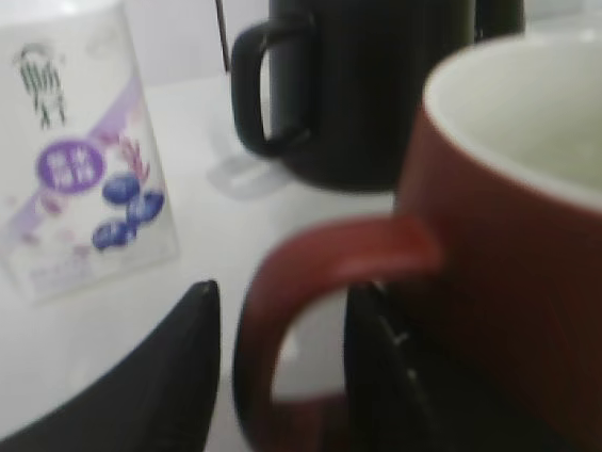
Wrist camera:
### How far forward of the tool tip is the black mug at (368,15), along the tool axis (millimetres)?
92

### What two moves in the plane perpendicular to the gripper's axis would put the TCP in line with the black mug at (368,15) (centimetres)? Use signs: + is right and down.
(3.2, -6.0)

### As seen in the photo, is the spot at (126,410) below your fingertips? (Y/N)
Y.

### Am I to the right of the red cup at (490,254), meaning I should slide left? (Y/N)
N.

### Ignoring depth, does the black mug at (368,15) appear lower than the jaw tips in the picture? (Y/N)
N.

